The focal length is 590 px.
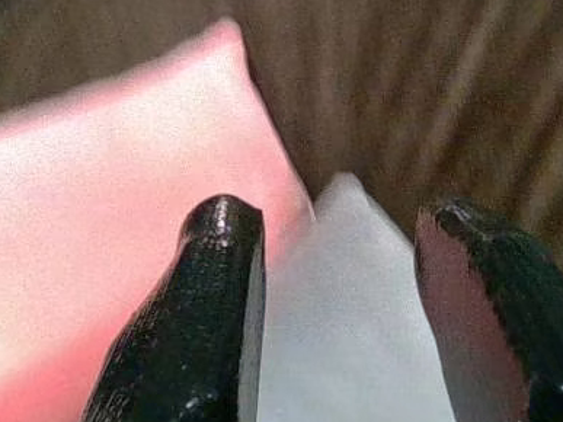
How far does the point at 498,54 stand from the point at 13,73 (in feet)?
1.192

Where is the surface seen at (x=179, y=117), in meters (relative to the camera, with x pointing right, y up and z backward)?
(-0.068, 0.063, -0.396)

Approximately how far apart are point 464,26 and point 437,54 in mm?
28

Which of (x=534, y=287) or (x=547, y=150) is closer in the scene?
(x=534, y=287)

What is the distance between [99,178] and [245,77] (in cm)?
14.0

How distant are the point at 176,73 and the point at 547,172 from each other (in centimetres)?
27.0

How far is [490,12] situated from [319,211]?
199 mm

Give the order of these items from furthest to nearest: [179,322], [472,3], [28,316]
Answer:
[472,3], [28,316], [179,322]

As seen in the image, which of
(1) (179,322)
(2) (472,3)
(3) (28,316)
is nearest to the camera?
(1) (179,322)

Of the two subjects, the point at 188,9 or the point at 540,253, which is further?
the point at 188,9

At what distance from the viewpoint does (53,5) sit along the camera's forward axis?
17.93 inches

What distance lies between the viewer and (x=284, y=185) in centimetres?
43.8

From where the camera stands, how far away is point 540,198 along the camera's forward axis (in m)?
0.422

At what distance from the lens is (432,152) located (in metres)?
0.460

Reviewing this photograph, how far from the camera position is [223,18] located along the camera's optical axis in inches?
18.17

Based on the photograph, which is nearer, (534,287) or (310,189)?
(534,287)

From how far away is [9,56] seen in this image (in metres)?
0.456

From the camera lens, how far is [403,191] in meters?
0.480

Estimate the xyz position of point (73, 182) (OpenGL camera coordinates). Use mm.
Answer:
(-128, 18, -367)

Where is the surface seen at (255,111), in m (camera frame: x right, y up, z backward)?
(-0.020, 0.074, -0.436)

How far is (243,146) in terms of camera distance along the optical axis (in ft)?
1.359

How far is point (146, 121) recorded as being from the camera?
1.280ft

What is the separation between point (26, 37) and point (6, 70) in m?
0.030
